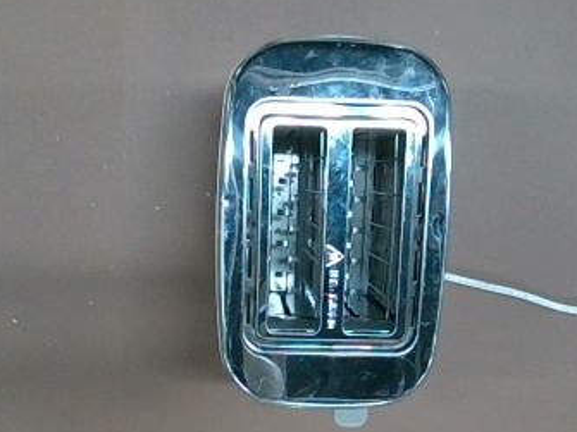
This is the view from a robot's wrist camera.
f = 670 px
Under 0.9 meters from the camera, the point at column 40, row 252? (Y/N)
Y.
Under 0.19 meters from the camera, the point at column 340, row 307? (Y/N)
N.
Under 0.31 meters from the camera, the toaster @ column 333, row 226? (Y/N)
N.
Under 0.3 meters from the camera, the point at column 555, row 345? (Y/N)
N.
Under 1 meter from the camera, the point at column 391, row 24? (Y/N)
Y.
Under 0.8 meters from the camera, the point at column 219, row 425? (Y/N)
Y.
